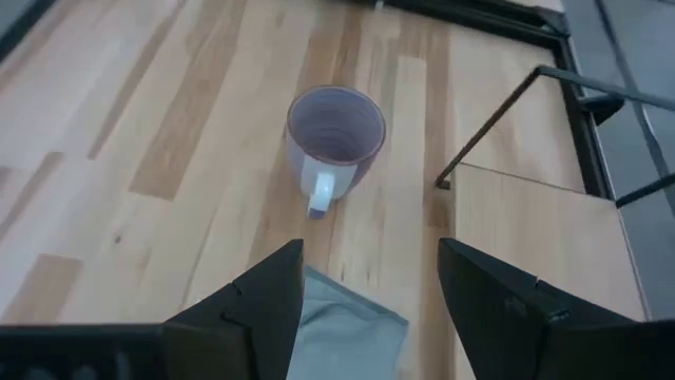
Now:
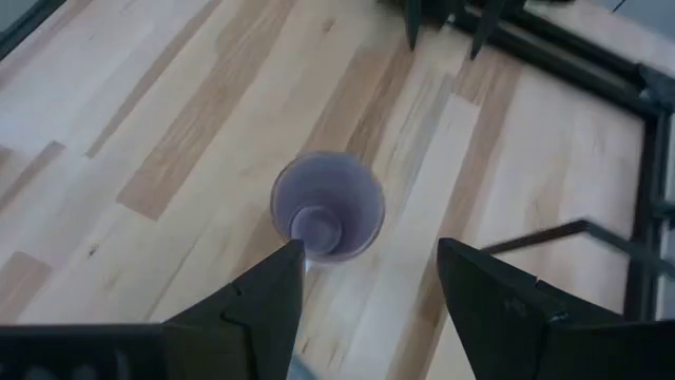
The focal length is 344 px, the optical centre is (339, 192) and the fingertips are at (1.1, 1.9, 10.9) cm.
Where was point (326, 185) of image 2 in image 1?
[326, 123]
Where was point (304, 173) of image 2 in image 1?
[308, 111]
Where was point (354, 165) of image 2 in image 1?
[350, 91]
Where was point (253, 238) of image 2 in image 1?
[268, 195]
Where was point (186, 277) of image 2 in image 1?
[215, 242]
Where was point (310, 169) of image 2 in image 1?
[312, 105]
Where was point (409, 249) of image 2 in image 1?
[405, 177]
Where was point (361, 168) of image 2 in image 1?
[356, 94]
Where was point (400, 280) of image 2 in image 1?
[406, 203]
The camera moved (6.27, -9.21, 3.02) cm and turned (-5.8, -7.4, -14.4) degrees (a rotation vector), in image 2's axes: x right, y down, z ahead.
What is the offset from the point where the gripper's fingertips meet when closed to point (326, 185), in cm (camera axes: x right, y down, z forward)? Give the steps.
Same point in image 1: (326, 123)
Lens distortion: small
Corrected for the turn = (326, 123) rotated by (5.8, 7.4, 14.4) degrees = (393, 90)
Shift in y = 90 - 185 = -95 px
Pixels from centre = 90 - 192 = -102 px
Depth = (focal length * move down - pixels from centre * move ahead) / shift = (344 * (-9.21) - (-102) * 3.02) / (-95) = (-3168.24 - (-308.04)) / (-95) = -2860.2 / (-95) = 30.1 cm
Right of the camera = (x - centre x) * depth / focal length = (326 - 339) * 30.1 / 344 = -1.1 cm
Down from the camera = (y - centre y) * depth / focal length = (185 - 192) * 30.1 / 344 = -0.6 cm
Offset = (right, down, depth) - fingertips = (-1.1, -0.6, 30.1) - (1.1, 1.9, 10.9) = (-2.2, -2.5, 19.2) cm
If I closed now, would that point be between the fingertips? no
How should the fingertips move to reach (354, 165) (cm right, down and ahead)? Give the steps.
Same point in image 1: (350, 91)
Lens distortion: small
Corrected for the turn = (350, 91) rotated by (5.8, 7.4, 14.4) degrees = (426, 62)
Shift in y = 62 - 165 = -103 px
Pixels from centre = 62 - 192 = -130 px
Depth = (focal length * move down - pixels from centre * move ahead) / shift = (344 * (-9.21) - (-130) * 3.02) / (-103) = (-3168.24 - (-392.6)) / (-103) = -2775.64 / (-103) = 26.9 cm
Right of the camera = (x - centre x) * depth / focal length = (354 - 339) * 26.9 / 344 = 1.2 cm
Down from the camera = (y - centre y) * depth / focal length = (165 - 192) * 26.9 / 344 = -2.1 cm
Offset = (right, down, depth) - fingertips = (1.2, -2.1, 26.9) - (1.1, 1.9, 10.9) = (0.1, -4.0, 16.0) cm
If I closed now, would that point be between the fingertips? no
